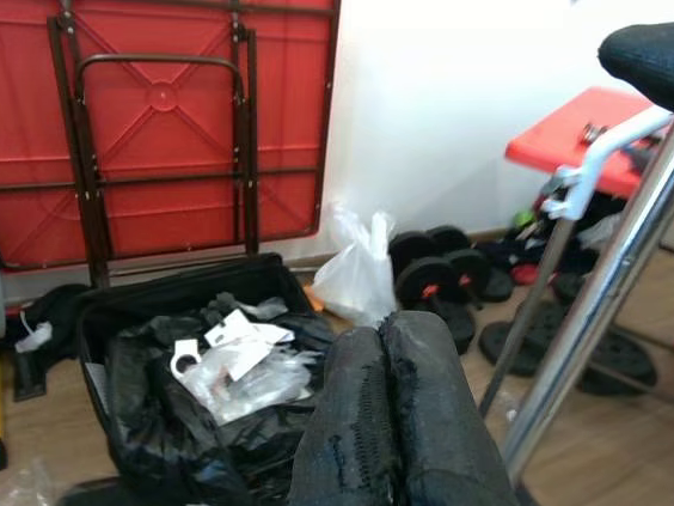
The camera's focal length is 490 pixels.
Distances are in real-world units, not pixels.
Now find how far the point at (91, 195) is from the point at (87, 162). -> Roughly 7.9cm.
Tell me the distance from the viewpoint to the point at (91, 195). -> Roughly 113.7cm.
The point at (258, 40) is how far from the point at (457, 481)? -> Roughly 126.0cm.
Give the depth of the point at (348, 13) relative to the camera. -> Roughly 128.3cm.
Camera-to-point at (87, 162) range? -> Roughly 110.4cm.
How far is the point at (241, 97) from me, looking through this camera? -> Roughly 119.3cm.
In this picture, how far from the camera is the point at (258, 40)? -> Roughly 118.0cm.
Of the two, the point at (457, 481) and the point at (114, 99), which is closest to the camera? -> The point at (457, 481).
